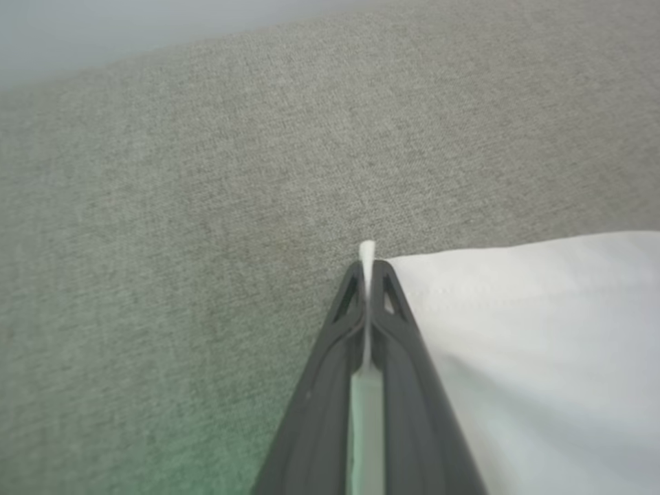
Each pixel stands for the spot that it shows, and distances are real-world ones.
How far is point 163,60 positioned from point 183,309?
0.106 m

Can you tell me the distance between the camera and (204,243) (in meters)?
0.105

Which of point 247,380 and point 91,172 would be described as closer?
point 247,380

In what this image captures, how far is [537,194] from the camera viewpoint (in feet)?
0.354

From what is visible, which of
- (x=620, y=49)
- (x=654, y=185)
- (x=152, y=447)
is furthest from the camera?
(x=620, y=49)

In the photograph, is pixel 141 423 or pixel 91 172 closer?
pixel 141 423

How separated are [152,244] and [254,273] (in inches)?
1.29

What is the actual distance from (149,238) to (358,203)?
0.213 ft

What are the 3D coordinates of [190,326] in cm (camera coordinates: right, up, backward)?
(-3.8, -2.2, -9.5)

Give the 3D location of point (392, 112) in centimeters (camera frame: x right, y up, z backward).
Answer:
(2.4, 5.0, -12.4)

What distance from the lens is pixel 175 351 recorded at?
0.304 ft

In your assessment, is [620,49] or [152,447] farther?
[620,49]

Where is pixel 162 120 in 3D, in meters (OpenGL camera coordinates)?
(-0.059, 0.045, -0.126)

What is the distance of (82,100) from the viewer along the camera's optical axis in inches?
5.26

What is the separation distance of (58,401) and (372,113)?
13.0 centimetres

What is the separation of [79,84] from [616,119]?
21.3 centimetres

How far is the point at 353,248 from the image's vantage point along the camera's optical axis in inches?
4.01

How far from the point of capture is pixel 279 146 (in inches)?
4.65

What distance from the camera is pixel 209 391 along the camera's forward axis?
0.088m

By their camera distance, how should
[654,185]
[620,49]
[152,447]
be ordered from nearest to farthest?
[152,447] → [654,185] → [620,49]

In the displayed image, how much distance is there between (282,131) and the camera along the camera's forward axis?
0.121 meters

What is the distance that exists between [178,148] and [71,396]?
80 mm

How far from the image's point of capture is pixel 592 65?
0.133 m
